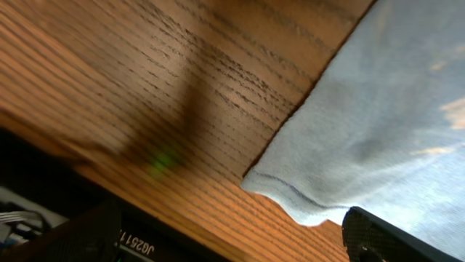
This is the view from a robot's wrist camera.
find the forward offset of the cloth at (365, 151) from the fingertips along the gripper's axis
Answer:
Approx. 21 mm.
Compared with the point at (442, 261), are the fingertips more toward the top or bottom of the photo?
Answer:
The fingertips are closer to the top edge than the point at (442, 261).
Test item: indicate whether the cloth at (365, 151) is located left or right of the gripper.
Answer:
Easy: right.
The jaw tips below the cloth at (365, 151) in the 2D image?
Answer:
Yes.
